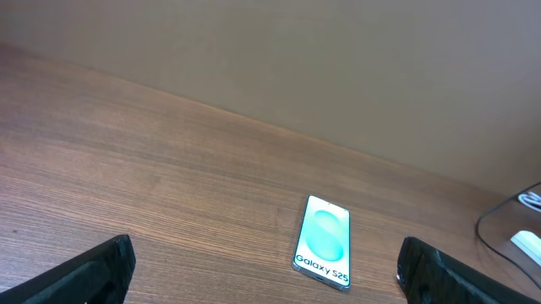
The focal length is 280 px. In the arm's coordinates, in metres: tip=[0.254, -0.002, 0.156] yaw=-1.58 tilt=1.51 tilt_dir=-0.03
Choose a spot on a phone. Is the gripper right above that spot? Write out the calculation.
Phone: at (322, 254)
Where the gripper would land: below the picture
Error right in the picture: about 0.124 m
Error up in the picture: about 0.164 m
Picture right, in the arm's axes = (cos(yaw), sin(yaw)) = (cos(-1.58), sin(-1.58)) = (-0.009, -1.000)
Picture up, in the arm's axes = (-sin(yaw), cos(yaw)) = (1.000, -0.009)
Move = error right * picture right + error up * picture up = 0.124 * (-0.009, -1.000) + 0.164 * (1.000, -0.009) = (0.163, -0.125) m
Goal = tip + move = (0.254, -0.002) + (0.163, -0.125) = (0.417, -0.127) m
Length of the move = sqrt(0.163^2 + (-0.125)^2) = 0.205 m
Lined up (within 0.02 m)? 0.205 >= 0.02, so no
